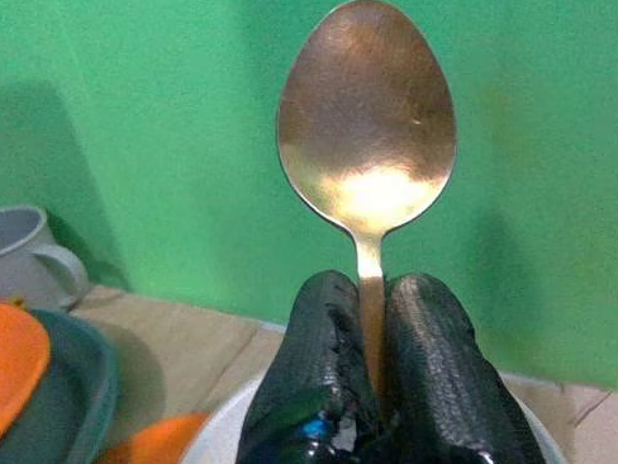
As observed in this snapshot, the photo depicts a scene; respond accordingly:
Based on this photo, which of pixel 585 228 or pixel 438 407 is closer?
pixel 438 407

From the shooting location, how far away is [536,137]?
0.232 m

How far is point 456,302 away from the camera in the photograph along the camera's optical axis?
9.1 centimetres

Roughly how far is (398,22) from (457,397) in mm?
90

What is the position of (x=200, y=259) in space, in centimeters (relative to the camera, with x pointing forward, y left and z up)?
(37.3, 7.8, -2.0)

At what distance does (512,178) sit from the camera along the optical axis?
24.5 cm

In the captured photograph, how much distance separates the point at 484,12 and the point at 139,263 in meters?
0.304

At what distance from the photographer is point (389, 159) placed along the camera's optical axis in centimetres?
11.8

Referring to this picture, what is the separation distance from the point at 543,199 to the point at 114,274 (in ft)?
1.104

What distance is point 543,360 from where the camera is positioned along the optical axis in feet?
0.948

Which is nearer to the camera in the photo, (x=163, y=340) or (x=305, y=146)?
(x=305, y=146)

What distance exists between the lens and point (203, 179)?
0.340m

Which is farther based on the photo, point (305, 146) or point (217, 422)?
point (217, 422)

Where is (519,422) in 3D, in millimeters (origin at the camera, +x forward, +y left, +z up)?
(62, -26, -24)

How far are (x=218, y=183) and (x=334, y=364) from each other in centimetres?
27.8

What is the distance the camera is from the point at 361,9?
0.402ft

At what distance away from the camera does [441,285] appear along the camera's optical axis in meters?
0.096

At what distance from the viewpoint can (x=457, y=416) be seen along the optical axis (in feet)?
0.200

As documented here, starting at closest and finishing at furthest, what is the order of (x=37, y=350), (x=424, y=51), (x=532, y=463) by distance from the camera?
(x=532, y=463) → (x=424, y=51) → (x=37, y=350)

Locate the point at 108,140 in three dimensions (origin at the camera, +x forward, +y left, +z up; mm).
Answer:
(364, 139, 63)

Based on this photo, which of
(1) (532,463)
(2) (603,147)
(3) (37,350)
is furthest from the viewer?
(3) (37,350)

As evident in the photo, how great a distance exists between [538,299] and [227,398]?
0.196m

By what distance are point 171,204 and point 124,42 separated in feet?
0.348
